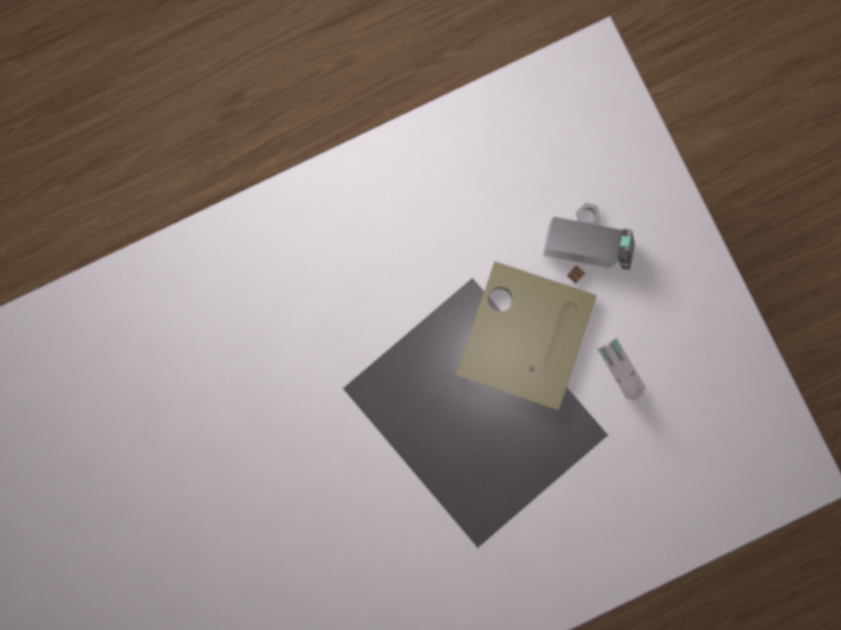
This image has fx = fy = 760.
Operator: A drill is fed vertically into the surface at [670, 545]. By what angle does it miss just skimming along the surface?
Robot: 90°
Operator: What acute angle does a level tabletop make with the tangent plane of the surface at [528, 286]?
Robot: 0°
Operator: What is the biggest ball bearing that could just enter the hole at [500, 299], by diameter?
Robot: 37 millimeters
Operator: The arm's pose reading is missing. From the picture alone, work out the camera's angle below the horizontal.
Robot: 84°
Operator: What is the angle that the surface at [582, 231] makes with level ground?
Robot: 0°
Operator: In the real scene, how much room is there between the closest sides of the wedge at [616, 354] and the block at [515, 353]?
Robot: 28 millimeters
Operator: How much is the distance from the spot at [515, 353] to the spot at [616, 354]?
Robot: 147 millimeters
